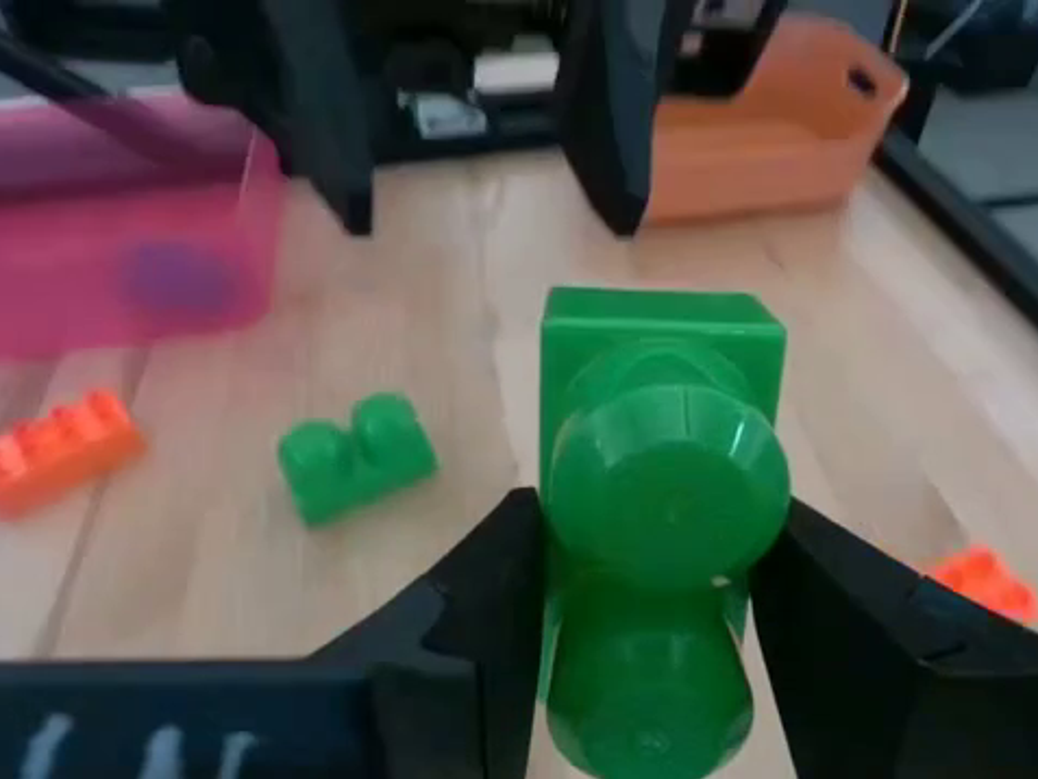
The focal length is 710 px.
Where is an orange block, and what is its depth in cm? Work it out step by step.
Location: (75, 444)
Edges: (38, 421), (70, 488)
Size in pixels = sqrt((70 - 38)**2 + (488 - 421)**2) = 74 px
Real size ~ 3.4 cm
Depth = focal length * real size / size in pixels = 710 * 3.4 / 74 = 32.6 cm
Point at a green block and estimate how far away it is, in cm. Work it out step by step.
Location: (344, 468)
Edges: (288, 484), (419, 425)
Size in pixels = sqrt((419 - 288)**2 + (484 - 425)**2) = 144 px
Real size ~ 5.8 cm
Depth = focal length * real size / size in pixels = 710 * 5.8 / 144 = 28.6 cm
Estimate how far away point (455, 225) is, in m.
0.462
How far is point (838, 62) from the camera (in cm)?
49.8
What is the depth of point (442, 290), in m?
0.415
